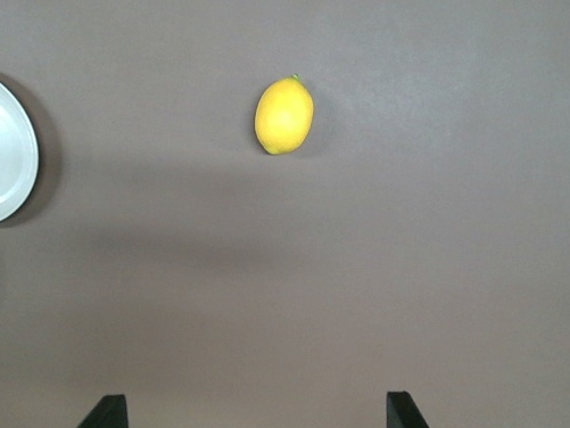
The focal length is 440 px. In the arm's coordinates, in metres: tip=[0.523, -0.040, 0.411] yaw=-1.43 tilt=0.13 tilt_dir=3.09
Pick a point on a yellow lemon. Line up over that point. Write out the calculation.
Yellow lemon: pixel (285, 114)
Where the gripper would land: (283, 206)
Gap right in the image ~ 0.005 m
Gap up in the image ~ 0.114 m
Image right, in the arm's axes = (cos(yaw), sin(yaw)) = (cos(-1.43), sin(-1.43)) = (0.140, -0.990)
Image up, in the arm's axes = (-sin(yaw), cos(yaw)) = (0.990, 0.140)
Move = gap right * image right + gap up * image up = 0.005 * (0.140, -0.990) + 0.114 * (0.990, 0.140) = (0.114, 0.011) m
Goal = tip + move = (0.523, -0.040) + (0.114, 0.011) = (0.637, -0.029) m
Distance to move = sqrt(0.114**2 + 0.011**2) = 0.115 m
Lined up before the move (within 0.02 m)? 0.115 >= 0.02, so no
